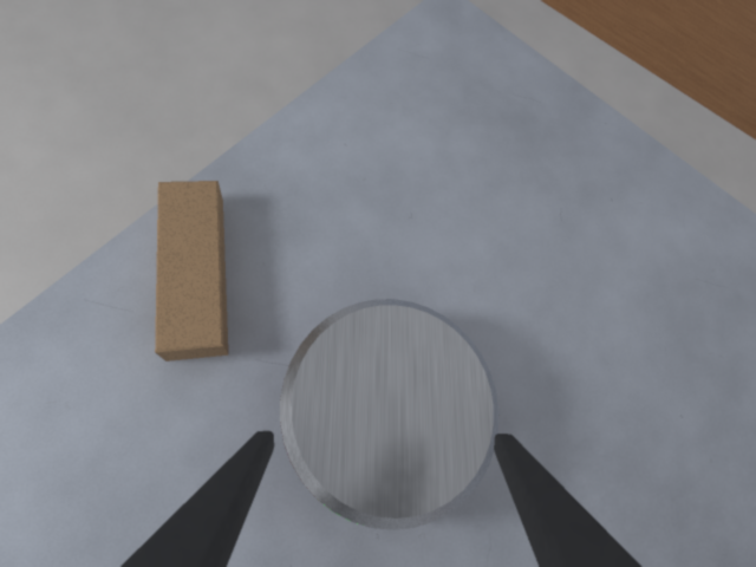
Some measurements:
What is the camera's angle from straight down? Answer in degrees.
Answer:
23 degrees
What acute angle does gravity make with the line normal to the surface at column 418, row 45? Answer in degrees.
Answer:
0 degrees
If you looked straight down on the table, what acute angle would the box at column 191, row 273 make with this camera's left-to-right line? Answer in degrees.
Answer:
82 degrees
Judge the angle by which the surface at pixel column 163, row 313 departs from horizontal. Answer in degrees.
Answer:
2 degrees
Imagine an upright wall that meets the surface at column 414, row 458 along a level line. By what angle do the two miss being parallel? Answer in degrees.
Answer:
90 degrees
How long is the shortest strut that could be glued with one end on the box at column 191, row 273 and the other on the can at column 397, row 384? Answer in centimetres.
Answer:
3cm
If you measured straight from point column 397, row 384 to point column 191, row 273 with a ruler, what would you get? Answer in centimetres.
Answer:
10cm
